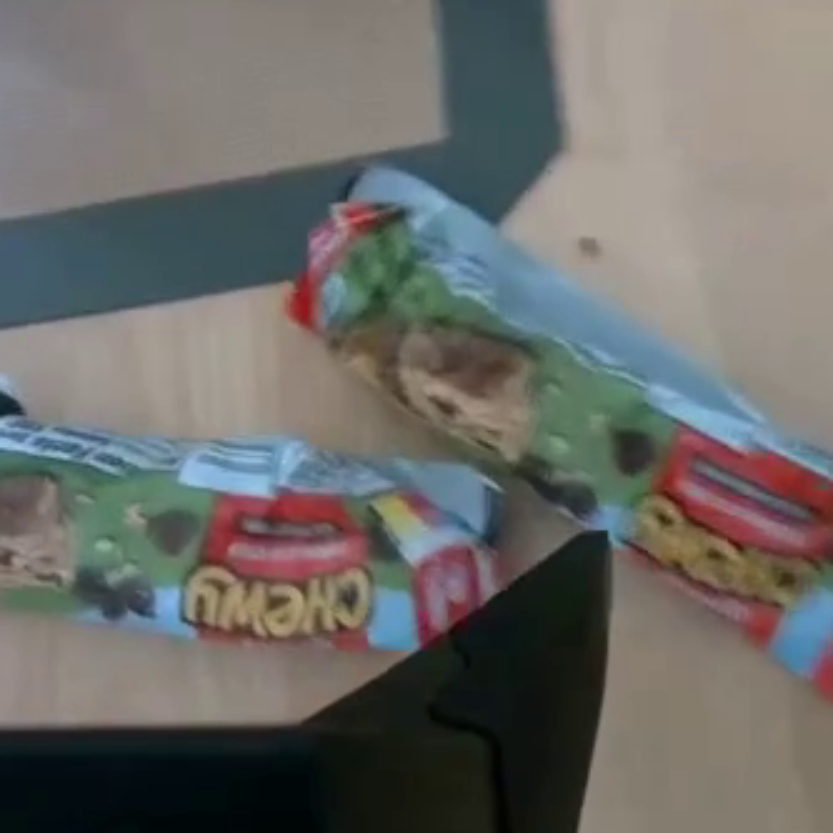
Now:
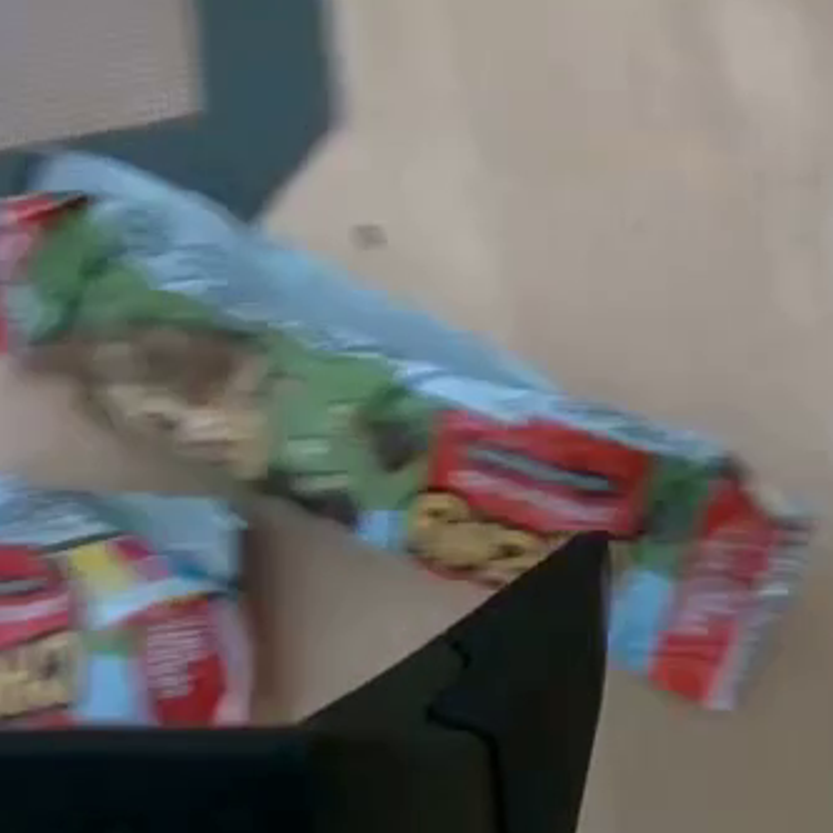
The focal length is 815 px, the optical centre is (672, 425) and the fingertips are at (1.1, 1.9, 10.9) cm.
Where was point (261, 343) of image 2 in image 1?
[536, 352]
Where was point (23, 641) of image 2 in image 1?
[321, 576]
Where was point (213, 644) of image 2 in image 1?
[473, 585]
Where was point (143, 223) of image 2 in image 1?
[435, 233]
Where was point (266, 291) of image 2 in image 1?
[529, 300]
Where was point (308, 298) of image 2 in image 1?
[563, 314]
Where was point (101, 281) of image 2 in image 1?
[408, 281]
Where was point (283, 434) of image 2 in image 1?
[544, 430]
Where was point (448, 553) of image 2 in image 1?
[662, 550]
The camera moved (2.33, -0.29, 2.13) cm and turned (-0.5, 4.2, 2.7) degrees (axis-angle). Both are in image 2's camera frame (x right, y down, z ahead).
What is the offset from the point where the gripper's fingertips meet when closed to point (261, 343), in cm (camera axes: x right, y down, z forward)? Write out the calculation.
Match in image 1: (536, 352)
Lens distortion: small
With the camera's turn undone = (536, 352) rotated by (0.5, -4.2, -2.7) degrees = (470, 352)
Shift in x = 470 - 261 = 209 px
Pixels from centre = 470 - 672 = -202 px
Depth = (focal length * move right - pixels from centre * move ahead) / shift = (815 * 2.33 - (-202) * 2.13) / 209 = (1898.95 - (-430.26)) / 209 = 2329.21 / 209 = 11.1 cm
Right of the camera = (x - centre x) * depth / focal length = (261 - 672) * 11.1 / 815 = -5.6 cm
Down from the camera = (y - centre y) * depth / focal length = (343 - 425) * 11.1 / 815 = -1.1 cm
From the fingertips = (right, down, depth) - fingertips = (-5.6, -1.1, 11.1) - (1.1, 1.9, 10.9) = (-6.7, -3.0, 0.2) cm
Between the fingers? no
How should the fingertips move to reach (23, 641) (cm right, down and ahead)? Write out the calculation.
Match in image 1: (321, 576)
Lens distortion: small
With the camera's turn undone = (321, 576) rotated by (0.5, -4.2, -2.7) degrees = (256, 592)
Shift in x = 256 - 23 = 233 px
Pixels from centre = 256 - 672 = -416 px
Depth = (focal length * move right - pixels from centre * move ahead) / shift = (815 * 2.33 - (-416) * 2.13) / 233 = (1898.95 - (-886.08)) / 233 = 2785.03 / 233 = 12.0 cm
Right of the camera = (x - centre x) * depth / focal length = (23 - 672) * 12.0 / 815 = -9.6 cm
Down from the camera = (y - centre y) * depth / focal length = (641 - 425) * 12.0 / 815 = 3.2 cm
From the fingertips = (right, down, depth) - fingertips = (-9.6, 3.2, 12.0) - (1.1, 1.9, 10.9) = (-10.7, 1.3, 1.1) cm
Between the fingers? no
